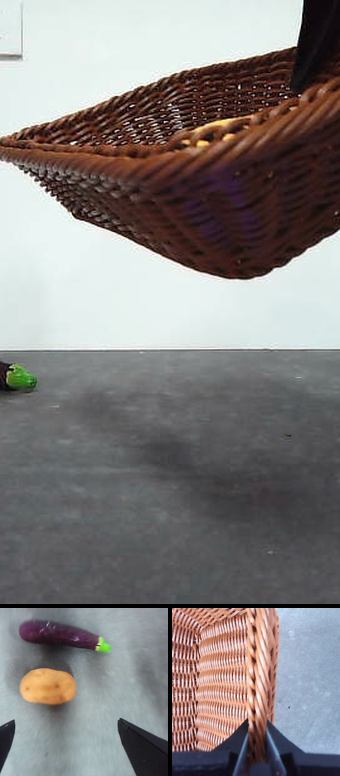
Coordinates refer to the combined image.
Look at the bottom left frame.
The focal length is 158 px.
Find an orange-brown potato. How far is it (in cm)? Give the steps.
Position in the image: (48, 686)
Endpoints: (20, 682), (76, 689)
Apparent span = √((76 - 20)² + (689 - 682)²) = 56 px
Real span ≈ 9.6 cm
Distance = focal length × real span / apparent span = 158 × 9.6 / 56 = 27.1 cm
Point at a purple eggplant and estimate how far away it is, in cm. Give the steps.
Position in the image: (61, 635)
Endpoints: (19, 628), (104, 639)
Apparent span = √((104 - 19)² + (639 - 628)²) = 86 px
Real span ≈ 16.1 cm
Distance = focal length × real span / apparent span = 158 × 16.1 / 86 = 29.6 cm
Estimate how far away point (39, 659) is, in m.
0.316
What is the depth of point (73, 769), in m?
0.287
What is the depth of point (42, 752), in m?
0.290
